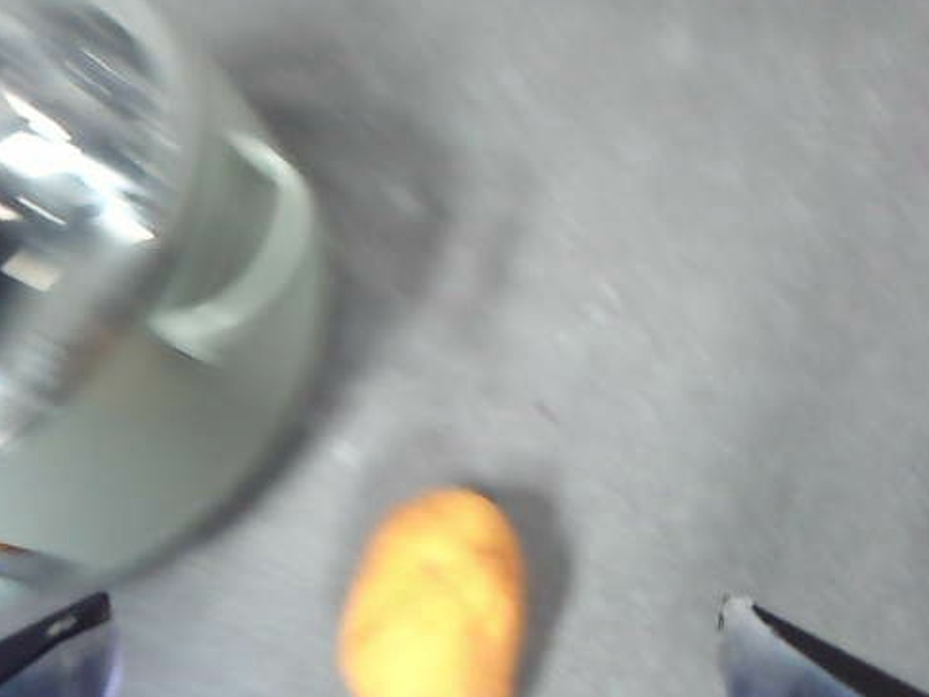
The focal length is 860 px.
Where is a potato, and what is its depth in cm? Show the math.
Location: (435, 621)
Endpoints: (344, 609), (523, 642)
Size in the image = √((523 − 344)² + (642 − 609)²) = 182 px
Actual size ≈ 6.6 cm
Depth = focal length × actual size / size in the image = 860 × 6.6 / 182 = 31.2 cm
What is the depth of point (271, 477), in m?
0.386
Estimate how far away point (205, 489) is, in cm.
33.8
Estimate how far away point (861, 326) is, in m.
0.333
